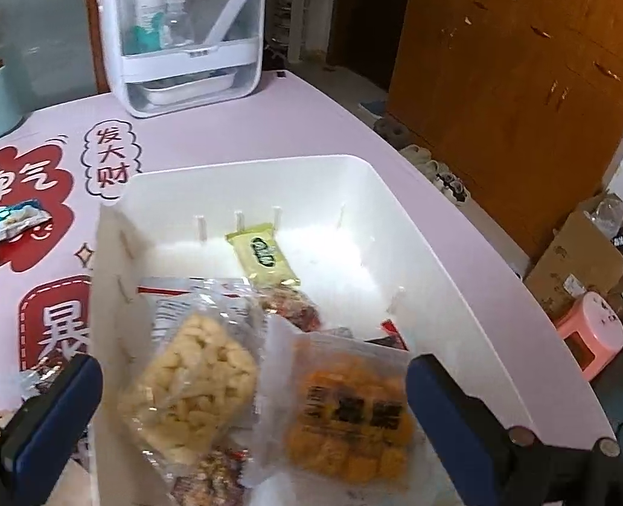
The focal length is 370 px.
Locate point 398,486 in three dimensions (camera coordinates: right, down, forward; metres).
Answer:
(0.053, 0.129, 0.173)

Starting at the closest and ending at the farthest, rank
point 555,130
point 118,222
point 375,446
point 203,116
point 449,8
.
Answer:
point 375,446, point 118,222, point 203,116, point 555,130, point 449,8

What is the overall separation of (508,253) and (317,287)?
152.4 centimetres

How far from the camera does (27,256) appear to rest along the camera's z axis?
297 millimetres

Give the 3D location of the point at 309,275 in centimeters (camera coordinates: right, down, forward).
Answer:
(-0.1, 2.0, 34.2)

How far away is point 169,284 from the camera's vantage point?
26.9cm

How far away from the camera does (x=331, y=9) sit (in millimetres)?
2638

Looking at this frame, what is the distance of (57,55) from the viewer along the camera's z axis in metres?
0.50

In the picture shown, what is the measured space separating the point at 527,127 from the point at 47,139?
5.642 ft

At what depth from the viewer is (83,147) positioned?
0.44m

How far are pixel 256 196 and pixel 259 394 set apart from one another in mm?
188

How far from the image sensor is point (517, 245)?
1607 millimetres

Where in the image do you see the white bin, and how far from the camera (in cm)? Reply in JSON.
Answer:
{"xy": [395, 262], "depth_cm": 30.8}

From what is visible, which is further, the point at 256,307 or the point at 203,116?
the point at 203,116

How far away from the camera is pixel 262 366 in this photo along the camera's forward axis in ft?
0.68

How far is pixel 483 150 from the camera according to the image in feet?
5.38

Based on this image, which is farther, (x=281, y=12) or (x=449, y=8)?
(x=281, y=12)

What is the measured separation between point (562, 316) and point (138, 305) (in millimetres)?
1463
